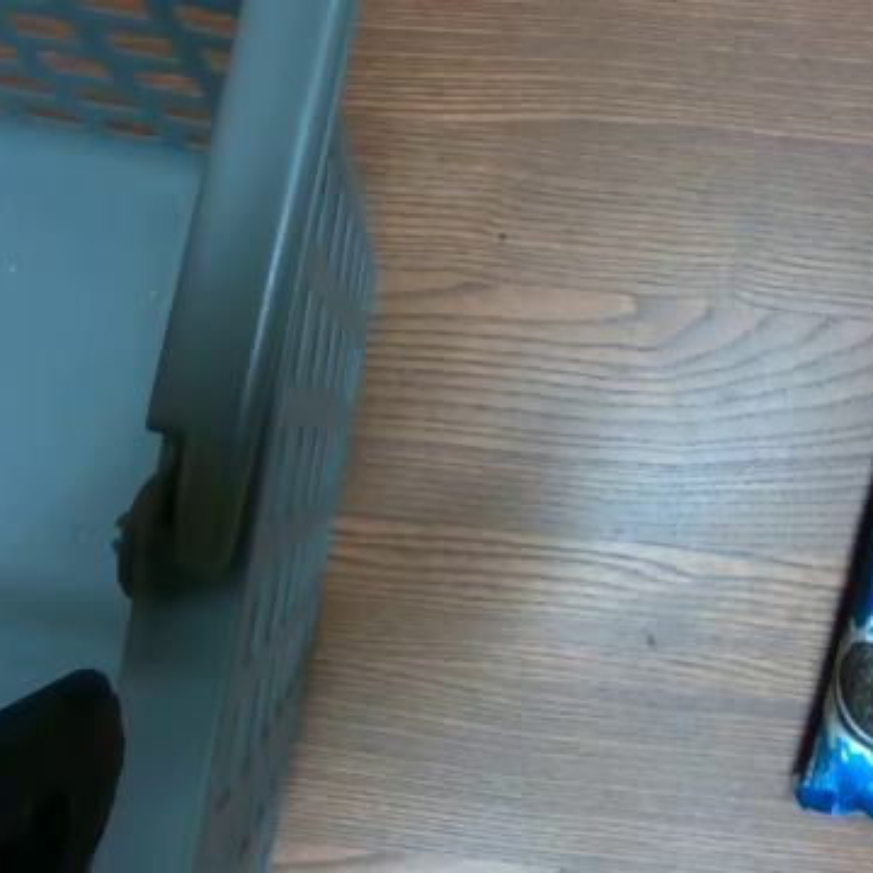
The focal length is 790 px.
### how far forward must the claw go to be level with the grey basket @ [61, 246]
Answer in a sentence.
Moving straight along its axis, the tool tip reaches the level of the grey basket @ [61, 246] after 31.3 cm.

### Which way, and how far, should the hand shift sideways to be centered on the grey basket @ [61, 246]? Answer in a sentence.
The side-to-side move that centers the gripper on the grey basket @ [61, 246] is 22.7 cm to the left.

